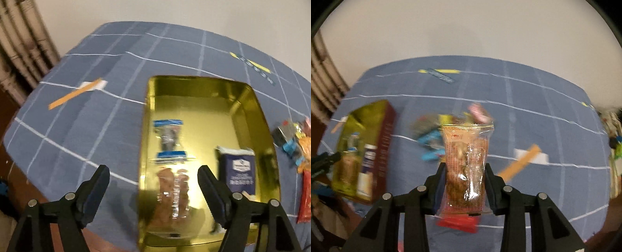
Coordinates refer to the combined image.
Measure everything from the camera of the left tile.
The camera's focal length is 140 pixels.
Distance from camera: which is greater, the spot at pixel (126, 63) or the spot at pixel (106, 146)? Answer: spot at pixel (126, 63)
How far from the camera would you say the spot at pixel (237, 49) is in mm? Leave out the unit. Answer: 341
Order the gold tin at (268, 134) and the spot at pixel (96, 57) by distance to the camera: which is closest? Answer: gold tin at (268, 134)
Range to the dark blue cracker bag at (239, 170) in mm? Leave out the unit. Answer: 163
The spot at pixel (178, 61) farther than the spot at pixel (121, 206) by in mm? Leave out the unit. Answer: 139
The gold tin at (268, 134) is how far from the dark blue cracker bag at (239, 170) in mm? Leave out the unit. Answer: 68
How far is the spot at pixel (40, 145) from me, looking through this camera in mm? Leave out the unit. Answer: 206
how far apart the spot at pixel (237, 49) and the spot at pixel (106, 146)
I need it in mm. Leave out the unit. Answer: 439
